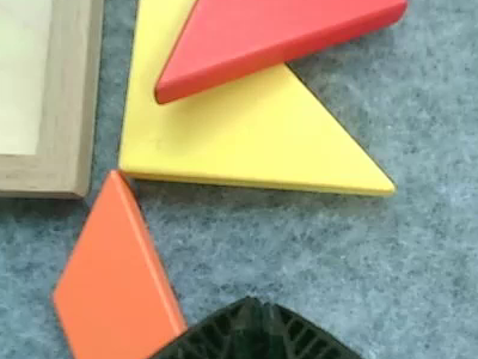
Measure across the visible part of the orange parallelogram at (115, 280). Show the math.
Physical span ≈ 2.8 cm
Opposite edges: (54, 306), (160, 262)
Apparent span = √((160 − 54)² + (306 − 262)²) = 115 px
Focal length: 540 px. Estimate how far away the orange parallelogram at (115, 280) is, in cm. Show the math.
Depth = focal length × physical span ÷ apparent span = 540 × 2.8 ÷ 115 = 13.1 cm
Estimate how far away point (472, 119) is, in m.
0.144
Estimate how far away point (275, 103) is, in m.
0.136
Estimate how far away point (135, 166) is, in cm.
13.2
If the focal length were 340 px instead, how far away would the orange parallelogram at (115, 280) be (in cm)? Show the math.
Depth = focal length × physical span ÷ apparent span = 340 × 2.8 ÷ 115 = 8.3 cm
